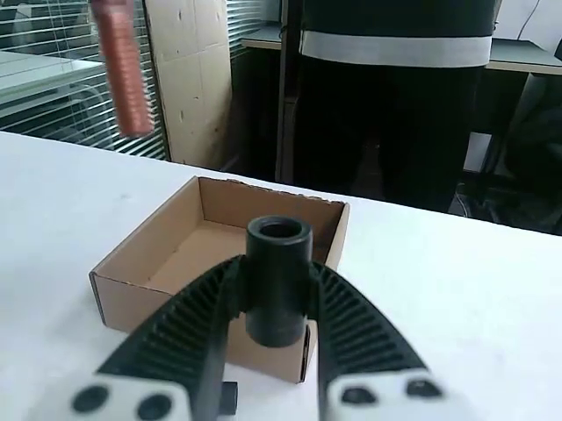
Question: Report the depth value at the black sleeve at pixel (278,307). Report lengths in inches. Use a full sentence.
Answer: Looking through the camera, the black sleeve at pixel (278,307) is about 5.0 inches away.

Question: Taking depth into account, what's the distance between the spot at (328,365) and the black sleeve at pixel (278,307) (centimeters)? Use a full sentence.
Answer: As the crow flies, the spot at (328,365) to the black sleeve at pixel (278,307) is 4.4 centimeters.

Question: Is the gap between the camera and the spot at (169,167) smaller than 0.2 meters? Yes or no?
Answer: no

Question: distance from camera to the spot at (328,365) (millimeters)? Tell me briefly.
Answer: The spot at (328,365) sits 85 millimeters from the camera.

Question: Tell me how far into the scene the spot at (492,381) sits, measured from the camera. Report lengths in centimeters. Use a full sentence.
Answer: The spot at (492,381) has a depth from the camera of 26.2 centimeters.

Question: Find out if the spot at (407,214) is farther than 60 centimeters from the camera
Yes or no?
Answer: no

